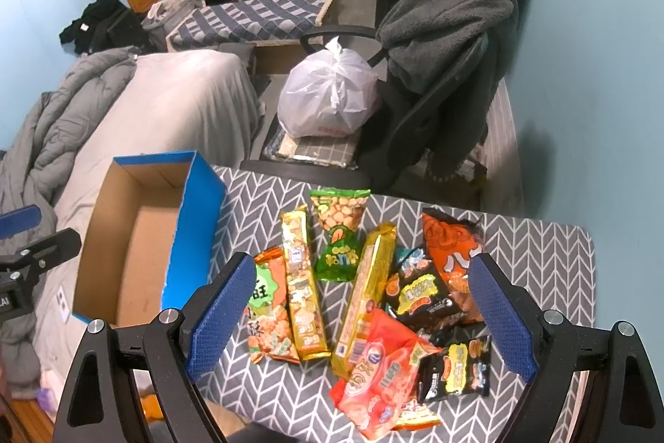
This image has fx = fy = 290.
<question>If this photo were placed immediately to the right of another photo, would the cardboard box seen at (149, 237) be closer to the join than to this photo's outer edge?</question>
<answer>Yes</answer>
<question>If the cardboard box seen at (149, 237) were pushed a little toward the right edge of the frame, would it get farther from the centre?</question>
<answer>No</answer>
